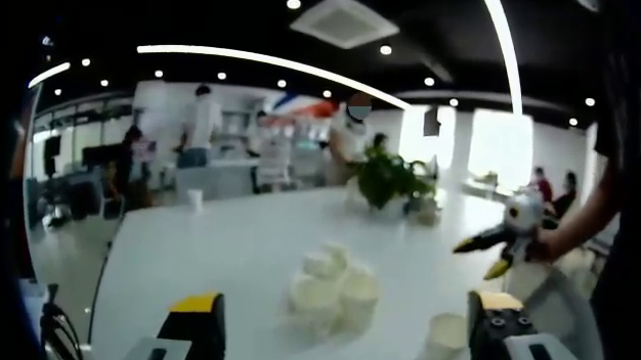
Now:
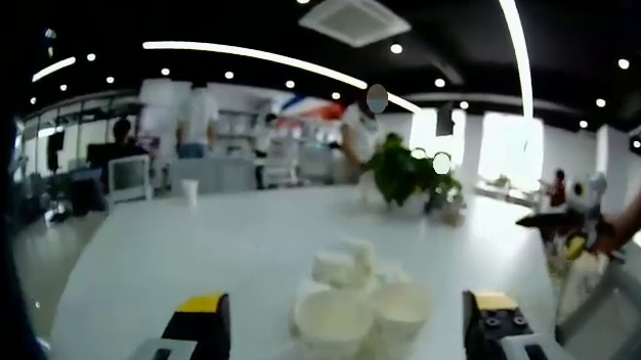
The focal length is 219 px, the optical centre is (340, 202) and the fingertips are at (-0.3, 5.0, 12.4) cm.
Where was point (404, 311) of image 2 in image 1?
[364, 293]
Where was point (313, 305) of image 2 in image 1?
[304, 288]
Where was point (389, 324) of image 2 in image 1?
[353, 301]
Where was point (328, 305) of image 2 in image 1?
[314, 289]
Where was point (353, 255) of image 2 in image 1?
[332, 255]
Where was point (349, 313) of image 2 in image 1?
[329, 295]
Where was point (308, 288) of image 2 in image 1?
[301, 277]
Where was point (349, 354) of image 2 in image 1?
[328, 320]
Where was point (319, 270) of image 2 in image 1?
[309, 266]
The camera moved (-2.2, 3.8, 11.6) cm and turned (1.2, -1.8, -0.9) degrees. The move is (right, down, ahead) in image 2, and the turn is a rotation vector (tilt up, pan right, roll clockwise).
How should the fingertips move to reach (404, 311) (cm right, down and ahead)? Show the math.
Match in image 1: (364, 293)
Lens distortion: too large to triangulate
Estimated depth: about 19.3 cm
Right of the camera: about 6.5 cm
Down from the camera: about 10.9 cm
From the fingertips = (right, down, depth) - fingertips = (6.5, 10.9, 19.3) - (-0.3, 5.0, 12.4) = (6.8, 5.9, 6.9) cm
Would closing now pinch that exact spot? no
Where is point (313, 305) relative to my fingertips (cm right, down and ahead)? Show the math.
Match in image 1: (304, 288)
Lens distortion: too large to triangulate
Estimated depth: about 19.4 cm
Right of the camera: about -2.6 cm
Down from the camera: about 9.9 cm
From the fingertips = (right, down, depth) - fingertips = (-2.6, 9.9, 19.4) - (-0.3, 5.0, 12.4) = (-2.3, 4.9, 7.0) cm
Would closing now pinch that exact spot? no
